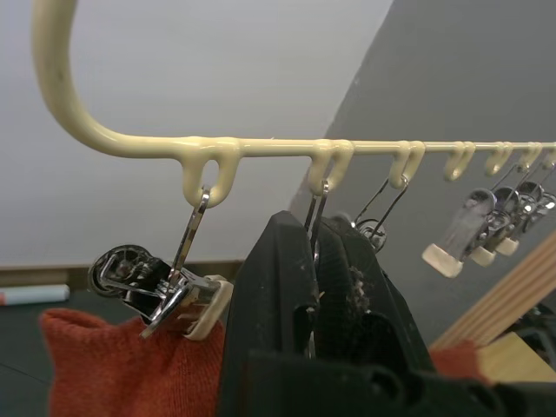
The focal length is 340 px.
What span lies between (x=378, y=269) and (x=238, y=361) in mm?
34

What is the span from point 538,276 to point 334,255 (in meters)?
0.496

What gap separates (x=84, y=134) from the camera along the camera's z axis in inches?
2.96

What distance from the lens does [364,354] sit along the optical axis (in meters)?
0.065

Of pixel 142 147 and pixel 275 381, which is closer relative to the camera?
pixel 275 381

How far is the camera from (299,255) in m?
0.074

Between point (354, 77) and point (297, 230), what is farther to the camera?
point (354, 77)

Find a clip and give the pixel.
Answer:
(314, 204)

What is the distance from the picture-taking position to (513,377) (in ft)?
1.105

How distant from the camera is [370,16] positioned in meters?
0.881

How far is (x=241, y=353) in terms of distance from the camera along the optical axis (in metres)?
0.063

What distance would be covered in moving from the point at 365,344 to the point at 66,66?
0.081 meters

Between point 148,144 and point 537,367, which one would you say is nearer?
point 148,144

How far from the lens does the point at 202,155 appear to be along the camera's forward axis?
0.083m

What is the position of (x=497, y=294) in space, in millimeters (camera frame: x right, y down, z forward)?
(318, 127, 490)

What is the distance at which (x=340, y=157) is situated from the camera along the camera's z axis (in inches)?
4.03

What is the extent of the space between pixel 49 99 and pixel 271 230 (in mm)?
55

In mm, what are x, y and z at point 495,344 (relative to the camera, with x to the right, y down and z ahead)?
(237, 149, 367)
